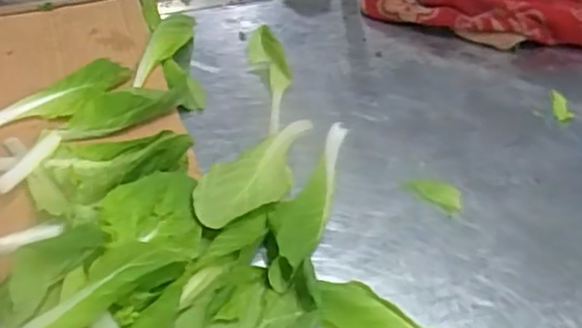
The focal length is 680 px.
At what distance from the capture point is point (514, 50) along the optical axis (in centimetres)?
75.1

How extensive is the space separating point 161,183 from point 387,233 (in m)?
0.192

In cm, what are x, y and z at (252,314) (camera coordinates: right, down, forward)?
(-3.0, 11.1, 51.1)

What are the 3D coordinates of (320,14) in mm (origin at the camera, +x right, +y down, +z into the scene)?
(33, -172, 771)

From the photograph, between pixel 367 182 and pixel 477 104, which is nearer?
pixel 367 182

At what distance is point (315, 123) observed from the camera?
651 mm

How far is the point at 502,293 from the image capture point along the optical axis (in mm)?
557

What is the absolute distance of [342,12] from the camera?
77.4cm

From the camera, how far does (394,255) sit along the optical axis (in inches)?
22.36

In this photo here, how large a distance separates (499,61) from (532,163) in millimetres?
145

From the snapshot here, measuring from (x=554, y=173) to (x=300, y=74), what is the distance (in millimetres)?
257

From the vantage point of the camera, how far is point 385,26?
2.512 ft

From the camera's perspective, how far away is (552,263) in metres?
0.576

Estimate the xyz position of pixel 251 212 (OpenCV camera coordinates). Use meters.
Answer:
(-0.033, 0.039, 0.552)

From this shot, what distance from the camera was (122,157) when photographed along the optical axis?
0.574 m

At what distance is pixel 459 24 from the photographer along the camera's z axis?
749 mm

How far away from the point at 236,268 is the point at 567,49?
1.523ft

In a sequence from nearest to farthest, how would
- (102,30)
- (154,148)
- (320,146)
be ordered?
(154,148) < (320,146) < (102,30)

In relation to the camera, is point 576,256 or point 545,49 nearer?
point 576,256

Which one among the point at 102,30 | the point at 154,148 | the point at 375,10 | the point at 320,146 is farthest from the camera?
the point at 375,10

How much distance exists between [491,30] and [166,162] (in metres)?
0.393

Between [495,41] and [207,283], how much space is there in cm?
43.2
